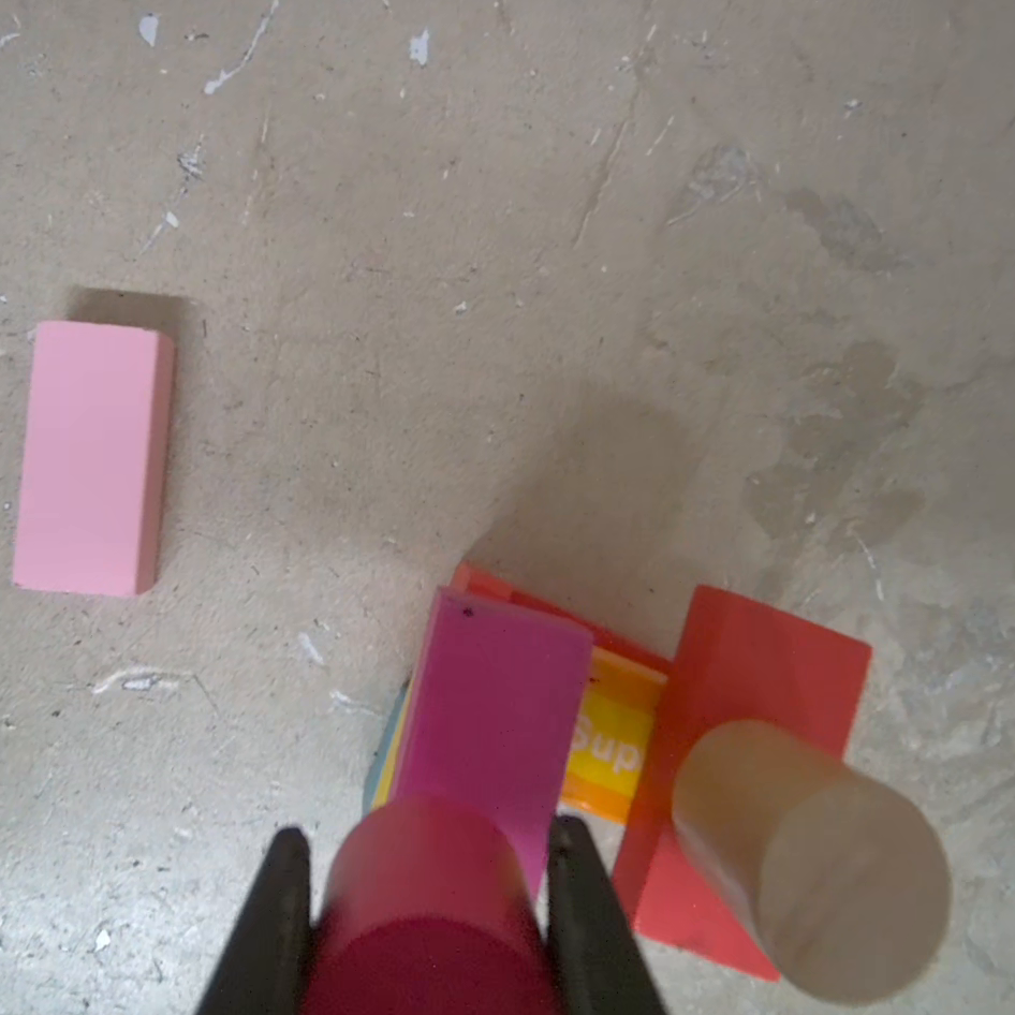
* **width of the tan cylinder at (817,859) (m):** 0.028
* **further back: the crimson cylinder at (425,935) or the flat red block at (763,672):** flat red block
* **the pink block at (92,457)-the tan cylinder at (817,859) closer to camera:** tan cylinder
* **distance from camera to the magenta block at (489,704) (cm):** 12.8
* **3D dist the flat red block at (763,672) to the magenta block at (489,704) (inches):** 2.0
